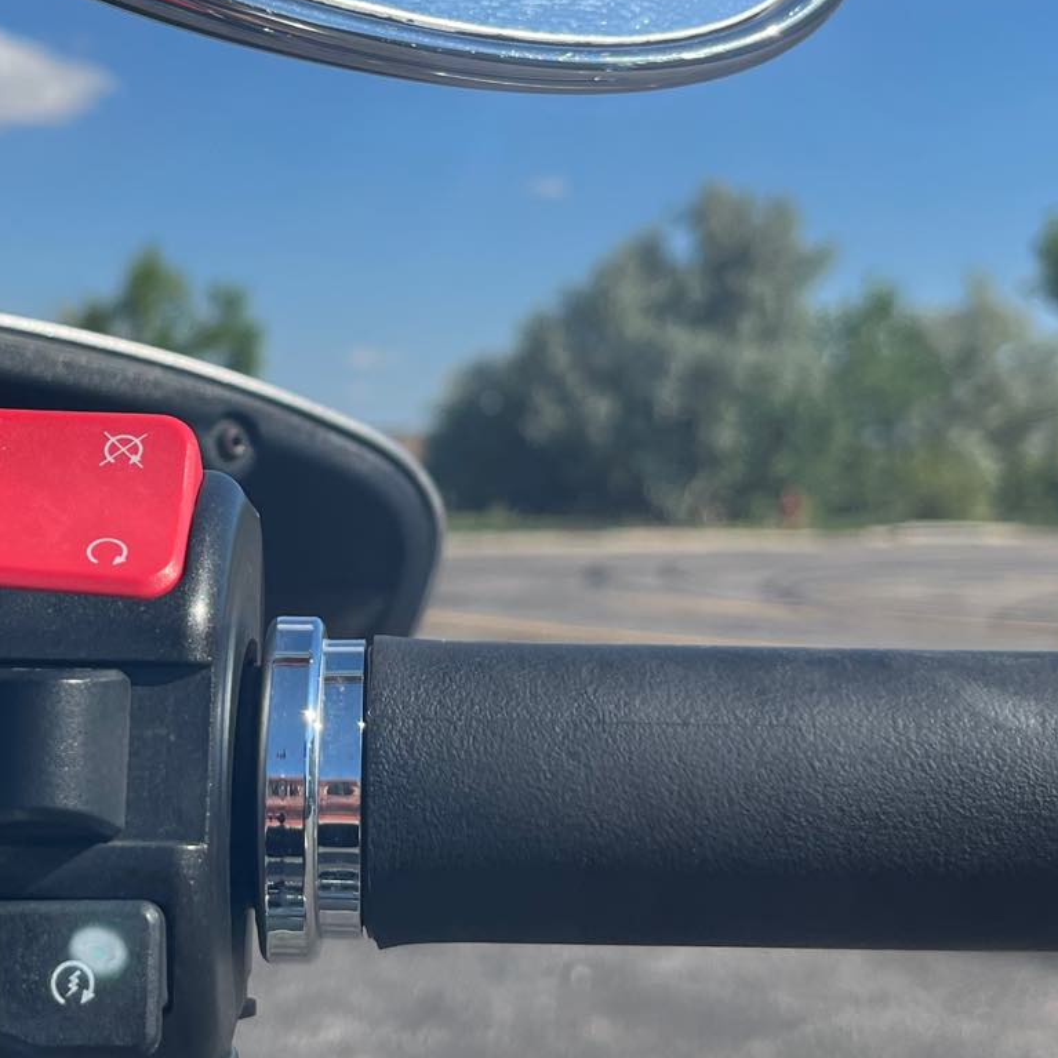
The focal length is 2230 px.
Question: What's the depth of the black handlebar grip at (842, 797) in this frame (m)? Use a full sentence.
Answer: The black handlebar grip at (842, 797) appears at a camera distance of 0.272 metres.

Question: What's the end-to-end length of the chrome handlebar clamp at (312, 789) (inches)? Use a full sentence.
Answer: From one end to the other, the chrome handlebar clamp at (312, 789) is roughly 1.6 inches.

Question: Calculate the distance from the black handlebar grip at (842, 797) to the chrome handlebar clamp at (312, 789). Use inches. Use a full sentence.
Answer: The distance separating the black handlebar grip at (842, 797) and the chrome handlebar clamp at (312, 789) is roughly 2.6 inches.

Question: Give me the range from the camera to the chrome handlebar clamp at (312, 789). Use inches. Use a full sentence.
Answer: The range from the camera to the chrome handlebar clamp at (312, 789) is 10.4 inches.

